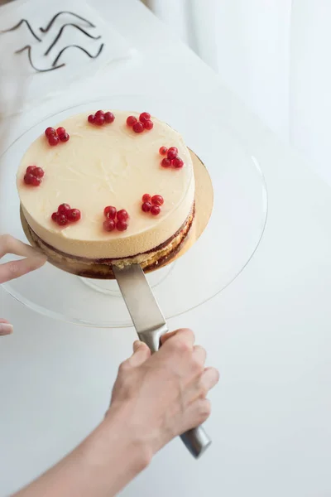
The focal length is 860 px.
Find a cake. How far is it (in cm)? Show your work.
Location: (107, 191)
Opposite edges: (20, 200), (194, 185)
Span in pixels = √((194 − 20)² + (200 − 185)²) = 175 px
True span ≈ 19.4 cm
Depth = focal length × true span ÷ span in pixels = 860 × 19.4 ÷ 175 = 95.3 cm
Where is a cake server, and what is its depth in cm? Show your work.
Location: (152, 332)
Opposite edges: (126, 267), (200, 455)
Span in pixels = √((200 − 126)² + (455 − 267)²) = 202 px
True span ≈ 21.1 cm
Depth = focal length × true span ÷ span in pixels = 860 × 21.1 ÷ 202 = 89.8 cm
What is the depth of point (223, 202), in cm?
105.8
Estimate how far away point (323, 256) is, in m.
1.052
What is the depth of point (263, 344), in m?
0.989
